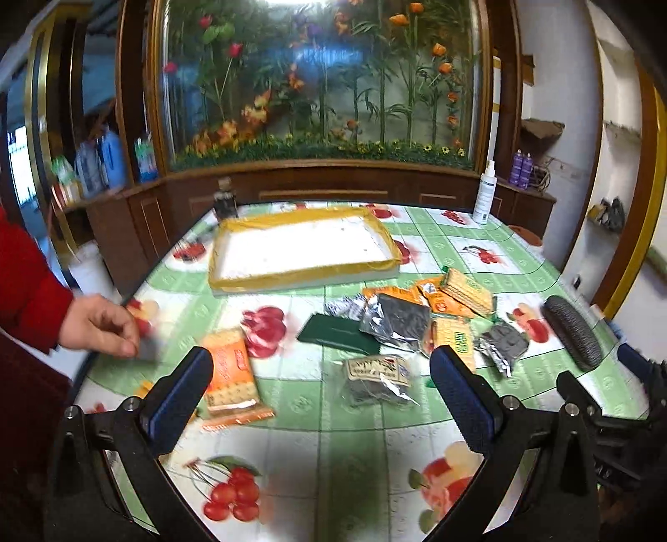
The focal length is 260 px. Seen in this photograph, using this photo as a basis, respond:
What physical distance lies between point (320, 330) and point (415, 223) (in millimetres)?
395

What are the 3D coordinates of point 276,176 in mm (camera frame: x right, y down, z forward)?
(-222, -492, 1228)

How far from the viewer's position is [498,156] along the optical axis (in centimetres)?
122.8

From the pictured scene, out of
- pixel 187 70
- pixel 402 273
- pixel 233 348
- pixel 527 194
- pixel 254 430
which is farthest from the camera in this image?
pixel 527 194

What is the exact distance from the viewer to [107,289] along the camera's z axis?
4.534 ft

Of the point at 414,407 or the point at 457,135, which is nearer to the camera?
the point at 414,407

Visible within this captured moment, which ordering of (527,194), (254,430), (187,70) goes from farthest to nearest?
(527,194) > (187,70) > (254,430)

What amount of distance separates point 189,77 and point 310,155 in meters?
0.828

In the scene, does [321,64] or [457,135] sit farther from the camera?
[457,135]

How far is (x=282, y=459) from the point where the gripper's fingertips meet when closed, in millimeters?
149

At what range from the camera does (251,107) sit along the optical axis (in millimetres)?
1047

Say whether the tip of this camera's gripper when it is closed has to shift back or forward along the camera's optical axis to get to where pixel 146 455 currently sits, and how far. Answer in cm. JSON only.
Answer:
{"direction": "back", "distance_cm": 8.8}

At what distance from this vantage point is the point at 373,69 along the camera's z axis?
3.234ft

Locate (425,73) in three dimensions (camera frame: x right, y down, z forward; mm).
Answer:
(560, -1064, 974)

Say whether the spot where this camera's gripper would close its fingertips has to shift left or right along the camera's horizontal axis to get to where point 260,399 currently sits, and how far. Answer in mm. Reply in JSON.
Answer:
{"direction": "left", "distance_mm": 59}

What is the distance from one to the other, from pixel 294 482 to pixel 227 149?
138.4 cm

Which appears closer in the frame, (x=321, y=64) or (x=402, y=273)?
(x=402, y=273)

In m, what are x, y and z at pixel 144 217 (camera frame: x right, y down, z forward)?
(-1.005, -0.315, 1.189)

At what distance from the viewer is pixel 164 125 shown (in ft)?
3.441

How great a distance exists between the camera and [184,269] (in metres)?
0.417

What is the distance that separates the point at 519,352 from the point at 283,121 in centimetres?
131.8

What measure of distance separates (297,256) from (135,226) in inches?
49.69

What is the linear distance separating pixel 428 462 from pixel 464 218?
2.055 feet

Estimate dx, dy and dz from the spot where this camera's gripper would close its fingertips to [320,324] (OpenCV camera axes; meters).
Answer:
(0.001, 0.029, 0.187)

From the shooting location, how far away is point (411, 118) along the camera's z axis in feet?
3.746

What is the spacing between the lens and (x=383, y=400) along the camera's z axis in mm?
222

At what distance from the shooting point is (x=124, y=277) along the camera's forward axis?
1.361 m
